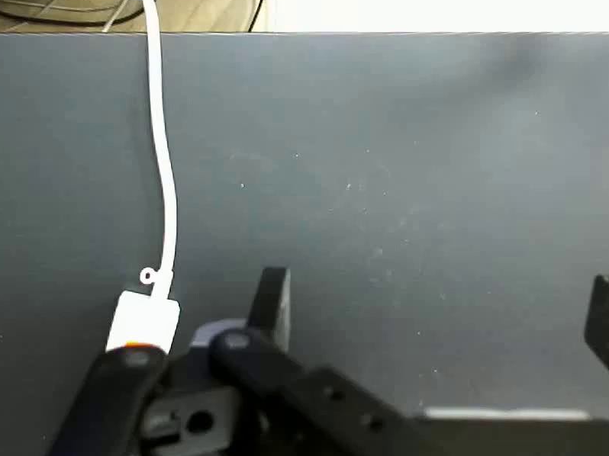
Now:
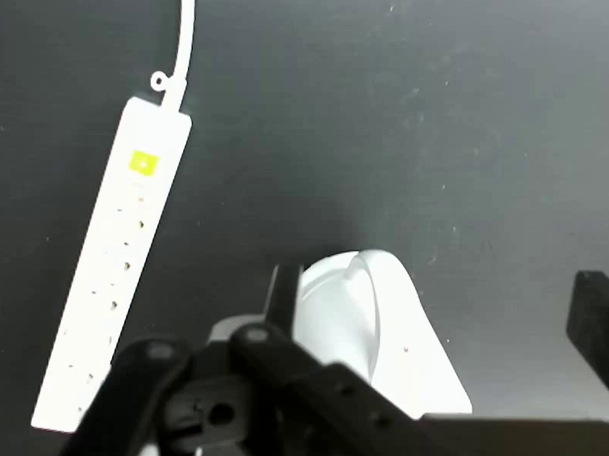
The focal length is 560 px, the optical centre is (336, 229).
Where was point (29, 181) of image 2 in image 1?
[26, 382]
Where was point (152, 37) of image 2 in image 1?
[139, 242]
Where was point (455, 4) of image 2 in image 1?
[403, 176]
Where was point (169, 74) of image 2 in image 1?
[156, 268]
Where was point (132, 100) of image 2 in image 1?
[124, 294]
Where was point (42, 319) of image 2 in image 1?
out of view
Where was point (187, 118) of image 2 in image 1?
[175, 304]
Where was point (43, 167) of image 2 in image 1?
[40, 366]
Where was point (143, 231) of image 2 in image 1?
hidden
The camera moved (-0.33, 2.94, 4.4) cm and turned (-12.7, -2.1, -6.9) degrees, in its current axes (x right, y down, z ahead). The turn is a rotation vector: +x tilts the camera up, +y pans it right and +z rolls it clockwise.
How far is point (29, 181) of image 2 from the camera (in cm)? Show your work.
Match in image 1: (26, 382)
Lens distortion: small
With the camera's turn undone = (26, 382) rotated by (12.7, 2.1, 6.9) degrees = (52, 218)
Parallax in y = 218 - 181 = 37 px
Pixels from centre = 218 - 229 = -11 px
Depth = (focal length * move down - pixels from centre * move ahead) / parallax = (560 * 2.94 - (-11) * 4.4) / 37 = (1646.4 - (-48.4)) / 37 = 1694.8 / 37 = 45.8 cm
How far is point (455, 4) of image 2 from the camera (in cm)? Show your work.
Match in image 1: (403, 176)
Lens distortion: small
With the camera's turn undone = (403, 176) rotated by (12.7, 2.1, 6.9) degrees = (441, 56)
Parallax in y = 56 - 4 = 52 px
Pixels from centre = 56 - 229 = -173 px
Depth = (focal length * move down - pixels from centre * move ahead) / parallax = (560 * 2.94 - (-173) * 4.4) / 52 = (1646.4 - (-761.2)) / 52 = 2407.6 / 52 = 46.3 cm
